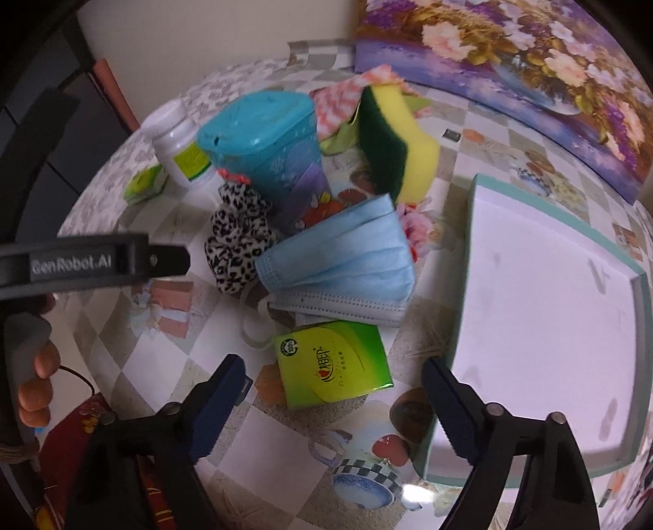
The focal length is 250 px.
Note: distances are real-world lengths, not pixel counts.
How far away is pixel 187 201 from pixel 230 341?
0.176 meters

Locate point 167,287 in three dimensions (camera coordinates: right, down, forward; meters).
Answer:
(-0.153, 0.000, 0.199)

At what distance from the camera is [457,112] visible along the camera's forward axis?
257 millimetres

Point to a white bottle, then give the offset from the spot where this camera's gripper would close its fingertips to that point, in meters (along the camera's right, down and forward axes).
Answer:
(179, 151), offset (-0.154, -0.174, 0.063)

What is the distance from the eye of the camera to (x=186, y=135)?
0.614 feet

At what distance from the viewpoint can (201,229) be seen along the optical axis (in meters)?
0.219

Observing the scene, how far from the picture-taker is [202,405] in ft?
0.227

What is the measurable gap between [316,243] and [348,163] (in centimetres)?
13.8

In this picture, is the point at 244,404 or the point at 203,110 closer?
the point at 244,404

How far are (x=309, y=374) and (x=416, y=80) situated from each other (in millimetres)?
449

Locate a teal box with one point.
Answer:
[265, 147]

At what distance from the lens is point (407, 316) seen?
0.168 m

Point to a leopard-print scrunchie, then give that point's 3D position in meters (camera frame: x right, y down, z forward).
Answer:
(236, 249), at (-0.064, -0.026, 0.161)

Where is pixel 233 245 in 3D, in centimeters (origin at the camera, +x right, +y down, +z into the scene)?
(-7.1, -3.1, 17.2)

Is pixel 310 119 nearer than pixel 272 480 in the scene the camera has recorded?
No

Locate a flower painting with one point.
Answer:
[510, 61]

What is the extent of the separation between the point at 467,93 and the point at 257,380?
47.4 centimetres

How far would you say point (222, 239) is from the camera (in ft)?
0.573

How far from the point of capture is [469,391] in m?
0.075

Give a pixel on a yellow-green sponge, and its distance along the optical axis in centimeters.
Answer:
(396,143), 13.8 centimeters

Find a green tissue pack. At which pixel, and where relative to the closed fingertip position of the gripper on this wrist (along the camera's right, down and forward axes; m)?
(332, 363), offset (0.000, 0.007, 0.009)

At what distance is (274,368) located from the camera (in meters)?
0.164

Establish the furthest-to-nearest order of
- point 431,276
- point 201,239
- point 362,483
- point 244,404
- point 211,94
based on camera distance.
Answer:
point 211,94 > point 201,239 > point 431,276 > point 244,404 > point 362,483
